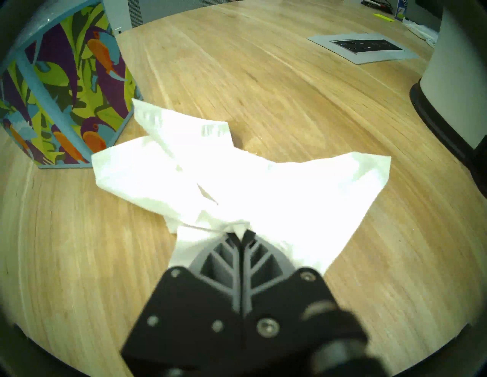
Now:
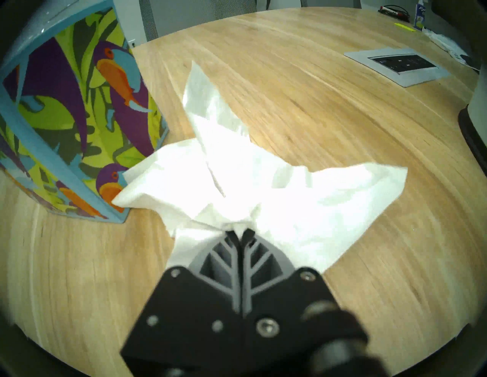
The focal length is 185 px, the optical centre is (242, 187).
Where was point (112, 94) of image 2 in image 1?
[97, 64]
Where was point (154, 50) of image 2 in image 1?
[137, 35]
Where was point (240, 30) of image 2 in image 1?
[217, 17]
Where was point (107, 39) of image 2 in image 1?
[96, 24]
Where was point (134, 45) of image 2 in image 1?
[120, 32]
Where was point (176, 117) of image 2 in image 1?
[150, 89]
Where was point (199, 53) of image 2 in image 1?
[176, 37]
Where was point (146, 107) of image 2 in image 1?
[123, 77]
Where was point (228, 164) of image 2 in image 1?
[184, 116]
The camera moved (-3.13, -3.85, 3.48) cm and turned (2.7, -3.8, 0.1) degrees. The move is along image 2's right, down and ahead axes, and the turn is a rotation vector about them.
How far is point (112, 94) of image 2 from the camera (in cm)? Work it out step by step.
Same point in image 1: (97, 64)
Lens distortion: too large to triangulate
Estimated depth ≈ 11.1 cm
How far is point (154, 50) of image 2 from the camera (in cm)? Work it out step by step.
Same point in image 1: (137, 35)
Lens distortion: too large to triangulate
Estimated depth ≈ 39.4 cm
